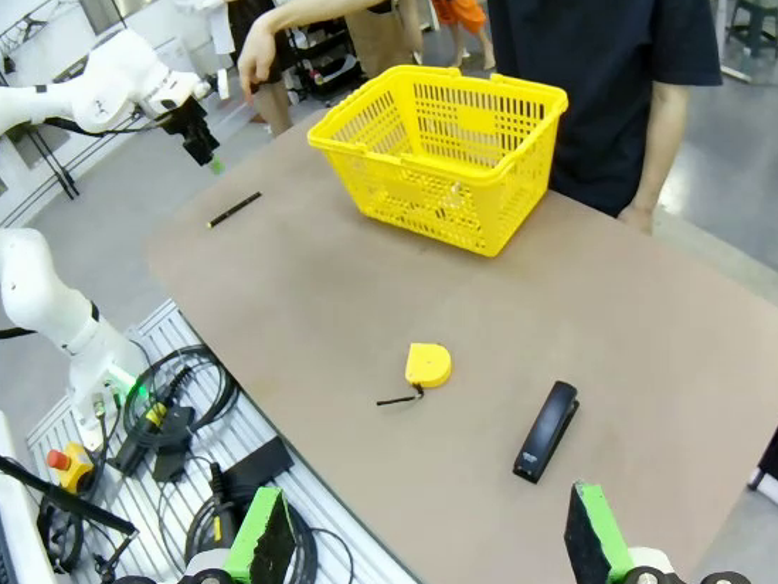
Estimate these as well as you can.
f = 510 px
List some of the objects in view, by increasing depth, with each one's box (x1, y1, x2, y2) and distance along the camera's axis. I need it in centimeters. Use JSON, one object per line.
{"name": "black stapler", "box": [513, 381, 580, 483], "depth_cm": 57.1}
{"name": "red emergency stop button", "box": [47, 449, 71, 471], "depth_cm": 78.6}
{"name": "yellow plastic basket", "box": [308, 65, 568, 257], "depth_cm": 93.6}

